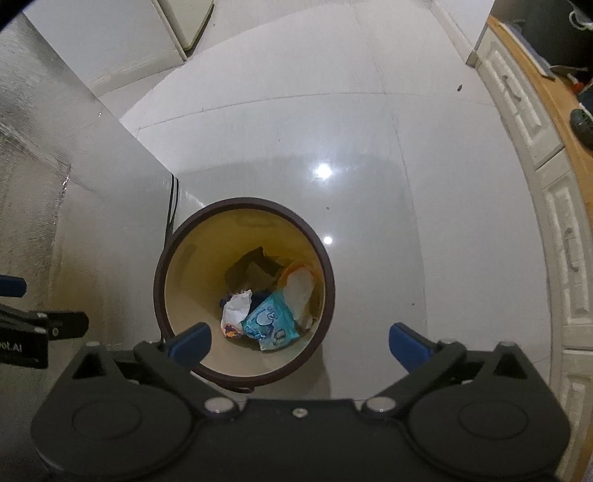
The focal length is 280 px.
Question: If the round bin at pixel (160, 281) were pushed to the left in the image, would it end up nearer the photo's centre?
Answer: No

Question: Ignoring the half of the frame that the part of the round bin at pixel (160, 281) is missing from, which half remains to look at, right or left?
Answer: Left

